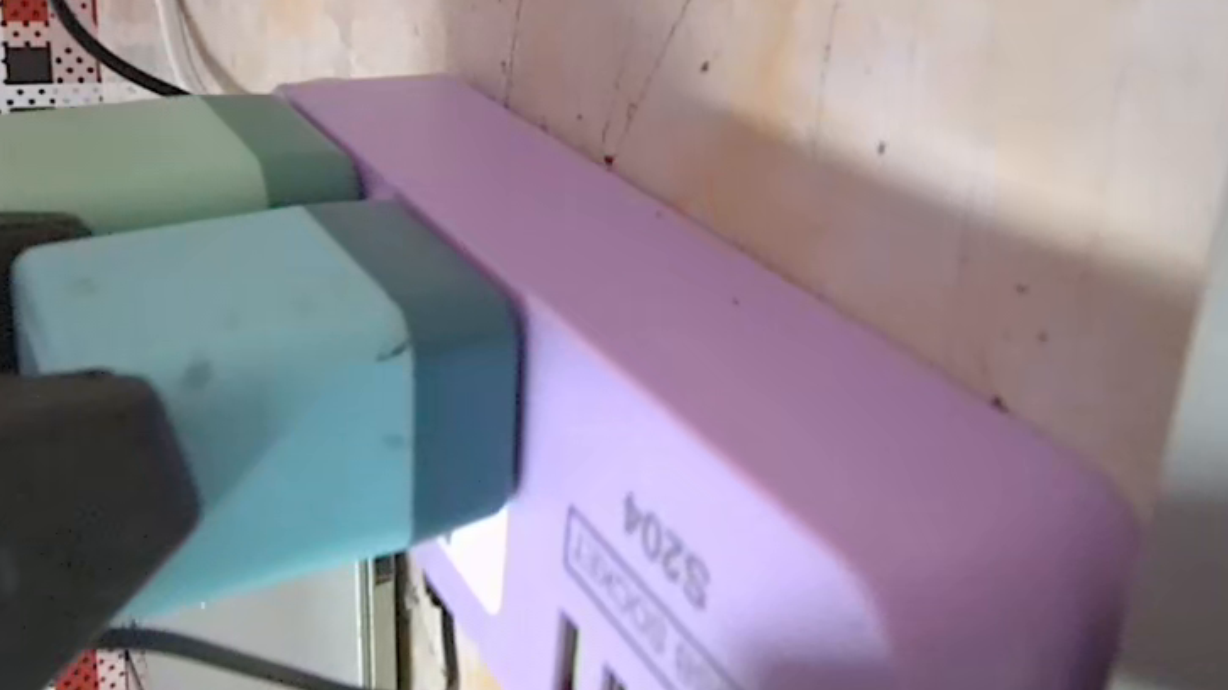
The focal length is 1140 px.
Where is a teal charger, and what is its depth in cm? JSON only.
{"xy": [318, 339], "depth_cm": 11.5}
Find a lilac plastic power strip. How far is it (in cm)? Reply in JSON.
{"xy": [792, 550], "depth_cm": 9.2}
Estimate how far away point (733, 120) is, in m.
0.15
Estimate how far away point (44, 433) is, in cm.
9.5
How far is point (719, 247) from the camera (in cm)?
14.3
